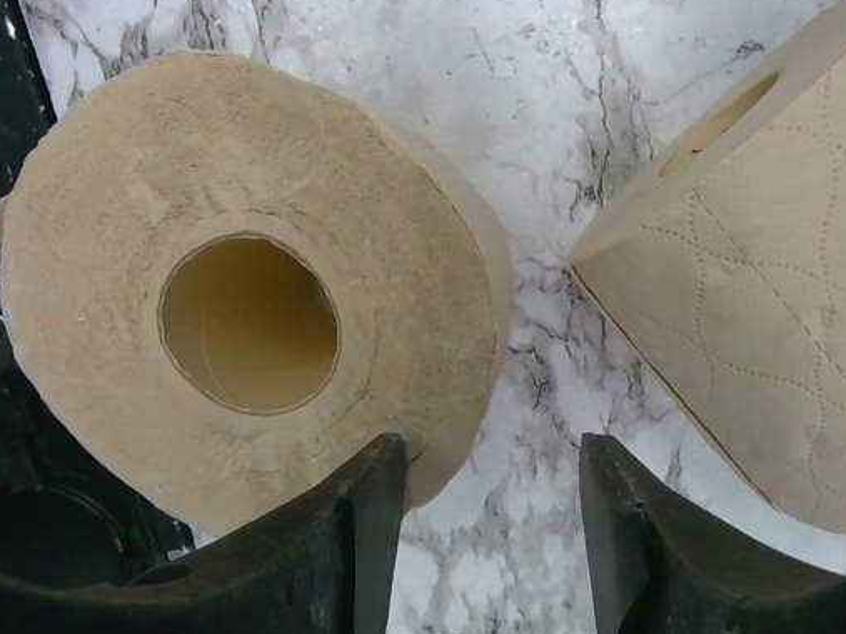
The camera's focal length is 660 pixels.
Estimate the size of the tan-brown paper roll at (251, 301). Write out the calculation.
Real size: about 11.1 cm
Edge pixels: (17, 180), (480, 421)
Apparent size = sqrt((480 - 17)^2 + (421 - 180)^2) = 522 px
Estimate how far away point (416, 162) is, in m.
0.135
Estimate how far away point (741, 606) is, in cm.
4.7
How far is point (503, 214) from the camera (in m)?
0.241
